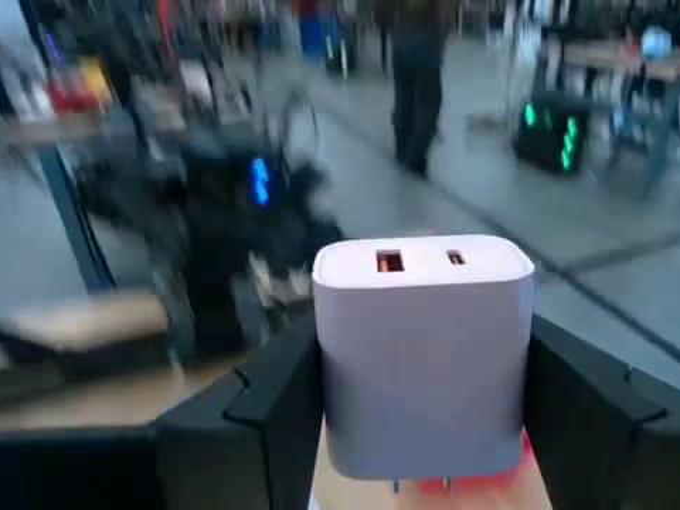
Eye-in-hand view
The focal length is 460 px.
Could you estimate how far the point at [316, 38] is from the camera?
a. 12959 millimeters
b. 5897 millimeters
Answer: b. 5897 millimeters
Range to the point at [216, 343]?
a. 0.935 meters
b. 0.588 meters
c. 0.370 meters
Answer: b. 0.588 meters
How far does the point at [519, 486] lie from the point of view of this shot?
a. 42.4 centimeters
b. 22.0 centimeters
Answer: a. 42.4 centimeters
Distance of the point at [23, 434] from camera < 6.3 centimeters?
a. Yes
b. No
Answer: a. Yes
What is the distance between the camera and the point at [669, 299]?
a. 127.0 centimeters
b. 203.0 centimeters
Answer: b. 203.0 centimeters
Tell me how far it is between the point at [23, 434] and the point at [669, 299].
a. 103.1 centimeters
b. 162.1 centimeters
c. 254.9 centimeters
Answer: c. 254.9 centimeters
